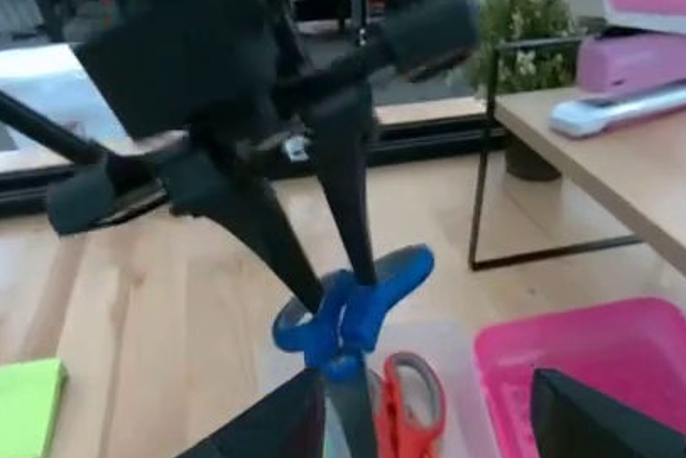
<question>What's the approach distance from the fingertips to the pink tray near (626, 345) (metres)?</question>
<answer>Ignoring sideways offset, the pink tray near (626, 345) is ahead of the fingertips along the gripper's axis by 0.237 m.</answer>
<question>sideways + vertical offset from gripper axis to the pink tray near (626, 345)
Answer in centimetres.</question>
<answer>The alignment correction needed for the pink tray near (626, 345) in gripper coordinates is 16.0 cm to the right and 10.7 cm down.</answer>
